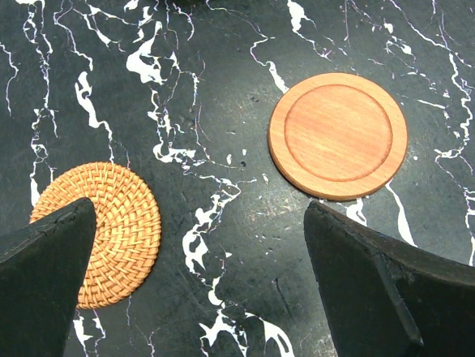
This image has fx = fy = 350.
- the ringed coaster at pixel (x=338, y=123) est. width: 3.5in
- distance between the wicker coaster at pixel (x=102, y=182) and the ringed coaster at pixel (x=338, y=123): 6.6in
- the ringed coaster at pixel (x=338, y=123) z distance from camera: 9.3in
